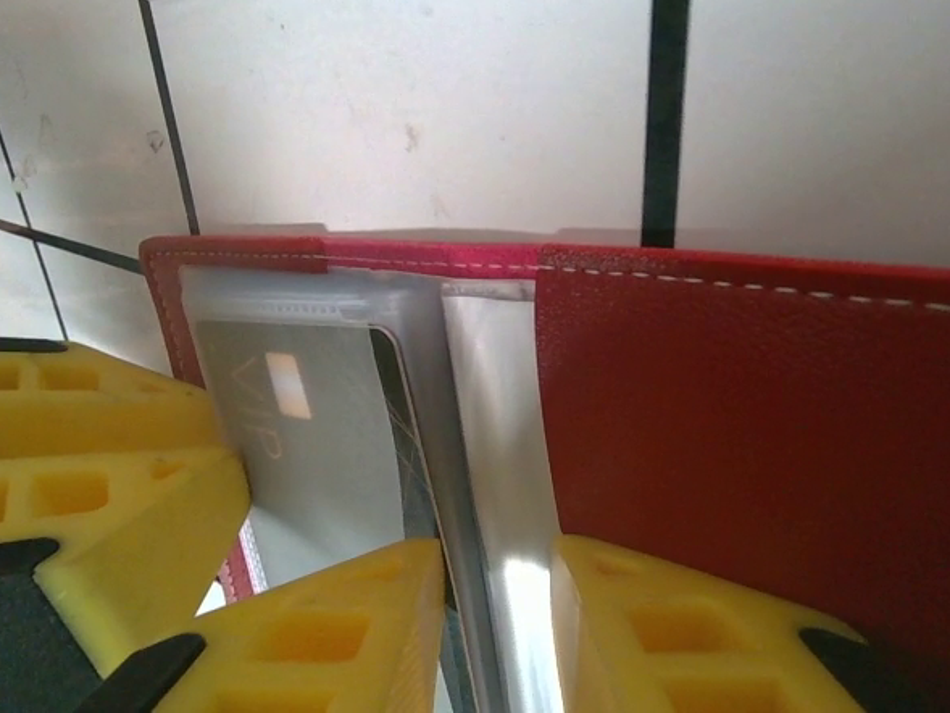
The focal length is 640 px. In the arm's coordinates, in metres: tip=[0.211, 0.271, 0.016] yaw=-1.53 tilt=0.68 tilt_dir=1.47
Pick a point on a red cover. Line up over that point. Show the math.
Red cover: pixel (778, 426)
Going straight down, the gripper lands at: (513, 554)
Gap right in the image ~ 0.033 m
Gap up in the image ~ 0.034 m
Image right, in the arm's axes = (cos(yaw), sin(yaw)) = (cos(-1.53), sin(-1.53)) = (0.041, -0.999)
Image up, in the arm's axes = (-sin(yaw), cos(yaw)) = (0.999, 0.041)
Move = gap right * image right + gap up * image up = 0.033 * (0.041, -0.999) + 0.034 * (0.999, 0.041) = (0.035, -0.032) m
Target = tip + move = (0.211, 0.271) + (0.035, -0.032) = (0.246, 0.239) m
Length of the move = sqrt(0.035**2 + (-0.032)**2) = 0.047 m
Already lined up (within 0.02 m)? 0.047 >= 0.02, so no
